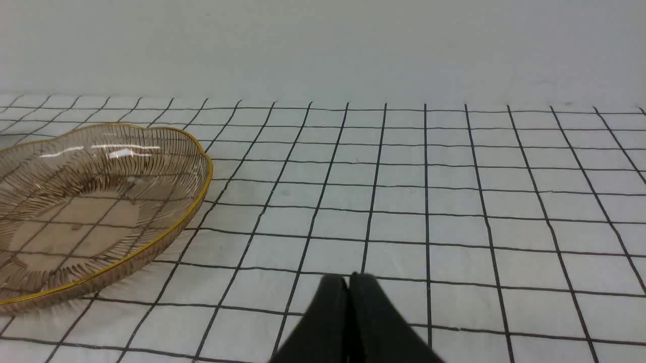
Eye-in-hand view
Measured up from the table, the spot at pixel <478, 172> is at 0 mm.
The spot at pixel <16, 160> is 30 mm above the table.
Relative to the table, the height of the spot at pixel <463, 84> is 26 mm.
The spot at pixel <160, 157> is 18 mm above the table.
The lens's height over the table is 246 mm.
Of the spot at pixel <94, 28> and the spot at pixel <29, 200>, the spot at pixel <94, 28> is higher.
